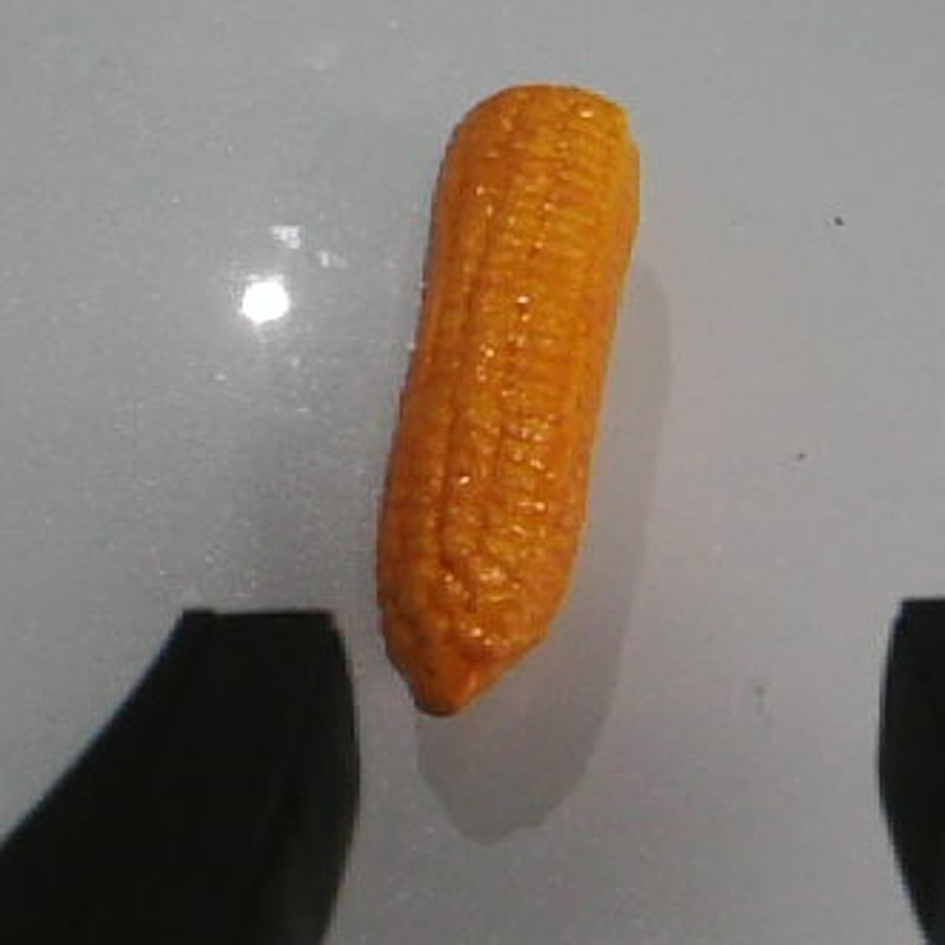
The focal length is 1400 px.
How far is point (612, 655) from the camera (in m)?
0.282
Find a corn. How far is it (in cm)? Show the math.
Location: (532, 221)
Opposite edges: (448, 712), (556, 88)
Span in pixels = √((556 - 448)² + (712 - 88)²) = 633 px
Physical span ≈ 13.0 cm
Distance = focal length · physical span / span in pixels = 1400 · 13.0 / 633 = 28.8 cm
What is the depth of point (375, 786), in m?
0.267
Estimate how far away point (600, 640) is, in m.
0.284
